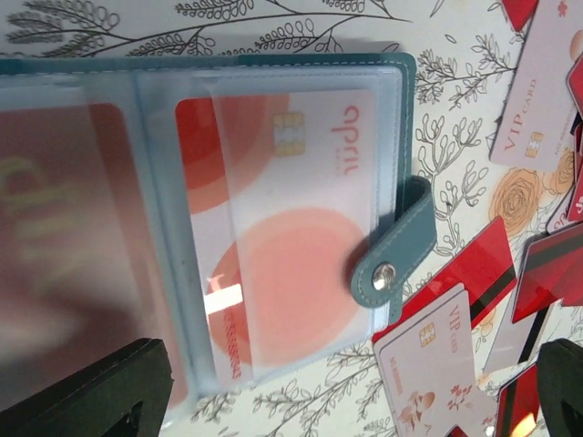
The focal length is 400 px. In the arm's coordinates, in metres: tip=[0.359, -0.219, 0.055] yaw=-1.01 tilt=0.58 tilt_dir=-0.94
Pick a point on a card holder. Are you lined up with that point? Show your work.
Card holder: pixel (271, 237)
Going straight down, the gripper lands at: (295, 295)
Error right in the image ≈ -0.006 m
Error up in the image ≈ 0.021 m
Image right, in the arm's axes = (cos(yaw), sin(yaw)) = (cos(-1.01), sin(-1.01)) = (0.532, -0.847)
Image up, in the arm's axes = (-sin(yaw), cos(yaw)) = (0.847, 0.532)
Move = error right * image right + error up * image up = -0.006 * (0.532, -0.847) + 0.021 * (0.847, 0.532) = (0.015, 0.016) m
New position = tip + move = (0.359, -0.219) + (0.015, 0.016) = (0.374, -0.203) m
Length of the move = sqrt(0.015^2 + 0.016^2) = 0.022 m
Lined up (within 0.02 m)? 0.022 >= 0.02, so no
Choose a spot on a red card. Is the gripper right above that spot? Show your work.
Red card: pixel (480, 268)
Going straight down, the gripper lands at: (295, 295)
Error right in the image ≈ 0.103 m
Error up in the image ≈ -0.030 m, ignoring height (the point only appears above the landing spot because of the viewpoint)
Image right, in the arm's axes = (cos(yaw), sin(yaw)) = (cos(-1.01), sin(-1.01)) = (0.532, -0.847)
Image up, in the arm's axes = (-sin(yaw), cos(yaw)) = (0.847, 0.532)
Move = error right * image right + error up * image up = 0.103 * (0.532, -0.847) + (-0.030) * (0.847, 0.532) = (0.029, -0.103) m
New position = tip + move = (0.359, -0.219) + (0.029, -0.103) = (0.388, -0.322) m
Length of the move = sqrt(0.029^2 + (-0.103)^2) = 0.107 m
Lined up (within 0.02 m)? 0.107 >= 0.02, so no
